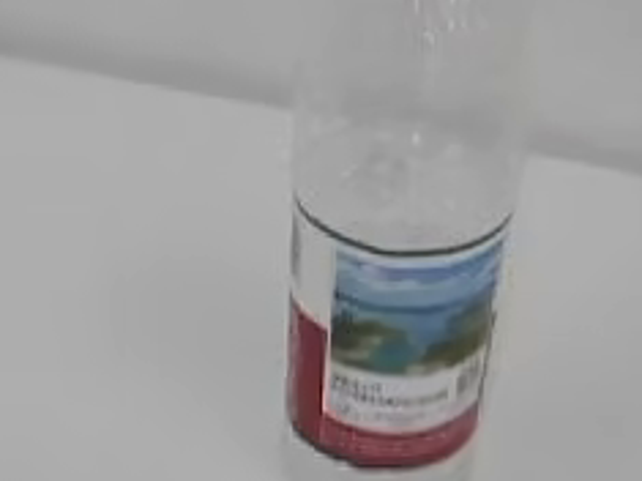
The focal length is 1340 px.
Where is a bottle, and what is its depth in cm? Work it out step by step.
Location: (413, 77)
Endpoints: (292, 158), (521, 173)
Size in pixels = √((521 - 292)² + (173 - 158)²) = 229 px
Actual size ≈ 6.2 cm
Distance from the camera = focal length × actual size / size in pixels = 1340 × 6.2 / 229 = 36.3 cm
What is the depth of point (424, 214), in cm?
35.5
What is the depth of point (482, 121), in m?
0.351
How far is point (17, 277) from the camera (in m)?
0.529
